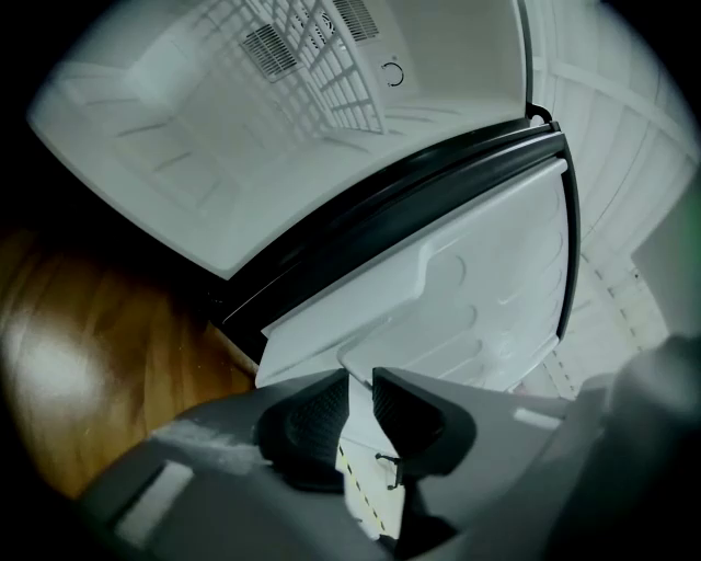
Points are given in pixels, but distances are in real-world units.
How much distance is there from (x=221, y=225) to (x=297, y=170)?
0.380ft

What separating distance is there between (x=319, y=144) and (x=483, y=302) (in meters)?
0.293

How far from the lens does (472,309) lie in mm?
153

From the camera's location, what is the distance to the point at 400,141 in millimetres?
119

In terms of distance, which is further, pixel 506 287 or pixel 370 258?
pixel 506 287

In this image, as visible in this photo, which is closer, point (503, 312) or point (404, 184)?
point (404, 184)

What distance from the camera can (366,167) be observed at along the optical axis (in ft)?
0.396

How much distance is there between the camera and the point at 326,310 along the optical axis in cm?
10.9

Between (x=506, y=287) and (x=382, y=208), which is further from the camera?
(x=506, y=287)

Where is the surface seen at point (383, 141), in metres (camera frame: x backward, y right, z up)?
(-0.126, 0.026, 0.135)

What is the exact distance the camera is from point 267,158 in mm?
224

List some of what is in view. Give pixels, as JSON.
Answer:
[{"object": "fridge", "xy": [219, 141]}]

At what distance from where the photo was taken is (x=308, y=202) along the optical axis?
0.422ft

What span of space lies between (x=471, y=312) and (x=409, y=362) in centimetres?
8.7

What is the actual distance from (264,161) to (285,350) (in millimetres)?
308

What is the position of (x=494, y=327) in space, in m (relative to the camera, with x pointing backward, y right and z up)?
(-0.168, 0.172, -0.053)

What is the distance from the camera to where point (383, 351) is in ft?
0.535

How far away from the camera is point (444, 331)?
0.525 feet
